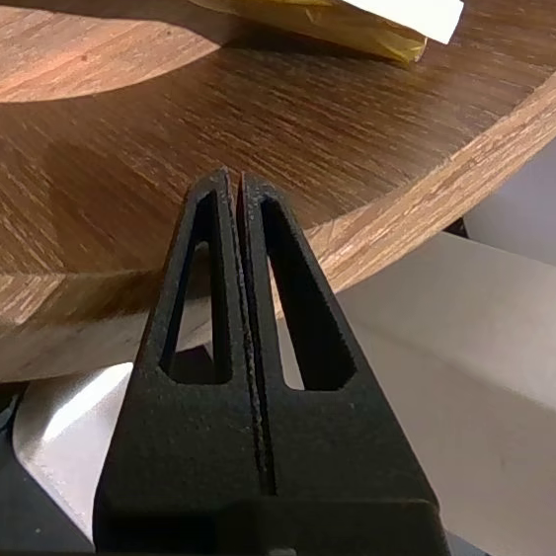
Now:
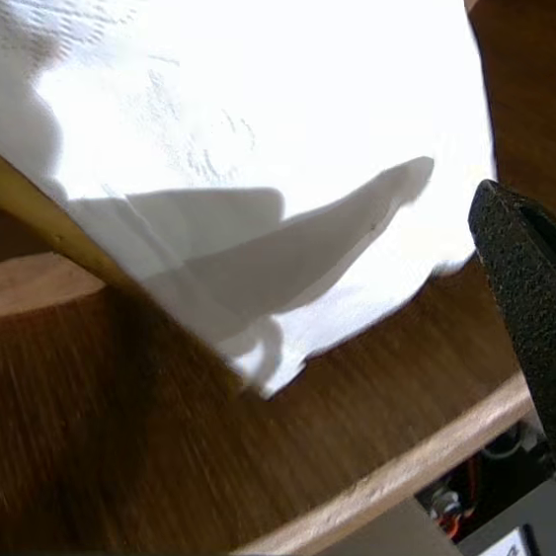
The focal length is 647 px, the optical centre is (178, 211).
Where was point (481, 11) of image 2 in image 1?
out of view
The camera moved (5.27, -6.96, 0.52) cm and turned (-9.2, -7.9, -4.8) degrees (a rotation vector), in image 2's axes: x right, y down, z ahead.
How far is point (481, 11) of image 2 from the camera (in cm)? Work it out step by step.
Match in image 1: out of view, so can't triangulate
Estimated depth ≈ 23.2 cm
